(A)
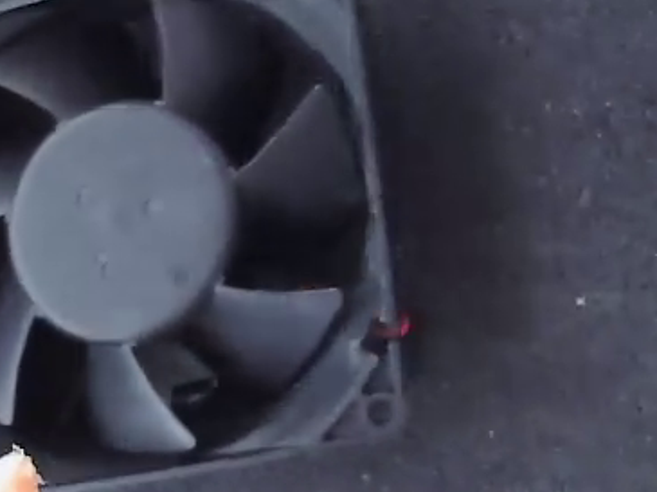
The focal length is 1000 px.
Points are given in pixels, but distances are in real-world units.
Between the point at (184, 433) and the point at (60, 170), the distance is 2.1 inches.
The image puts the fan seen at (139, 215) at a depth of 6.9 inches.
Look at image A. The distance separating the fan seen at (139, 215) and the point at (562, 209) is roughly 3.4 inches.
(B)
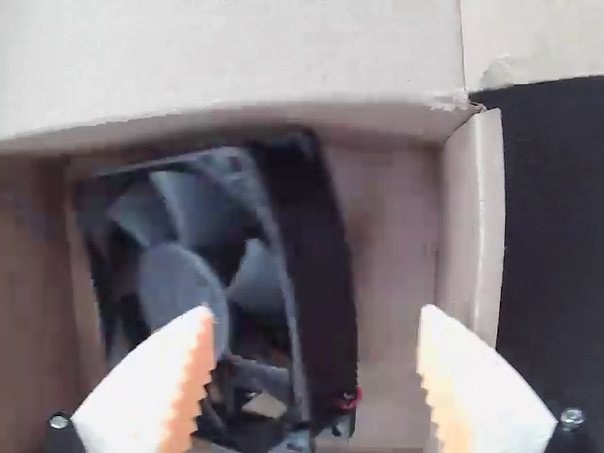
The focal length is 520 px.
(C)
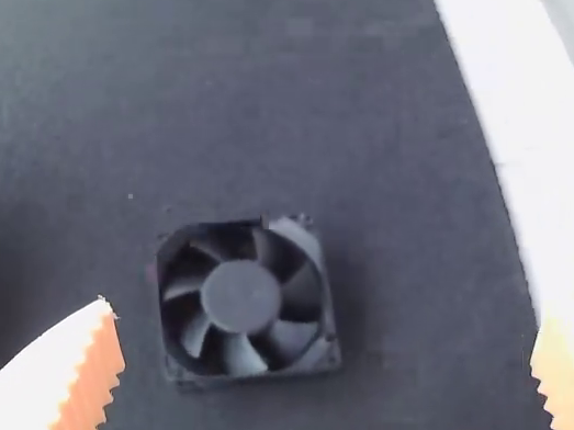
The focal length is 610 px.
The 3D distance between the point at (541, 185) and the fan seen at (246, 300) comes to 9.2 inches.
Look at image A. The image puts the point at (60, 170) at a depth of 6.9 inches.
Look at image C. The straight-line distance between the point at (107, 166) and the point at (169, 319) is 4.9 inches.
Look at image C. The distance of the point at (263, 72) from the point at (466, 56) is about 6.6 inches.
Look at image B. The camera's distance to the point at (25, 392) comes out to 6.8 inches.
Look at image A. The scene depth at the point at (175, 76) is 7.0 inches.
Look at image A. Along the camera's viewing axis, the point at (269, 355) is 7.0 inches out.
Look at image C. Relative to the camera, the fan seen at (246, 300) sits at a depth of 12.5 inches.
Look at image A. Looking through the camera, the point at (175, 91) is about 7.0 inches away.
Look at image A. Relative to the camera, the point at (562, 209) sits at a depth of 8.0 inches.
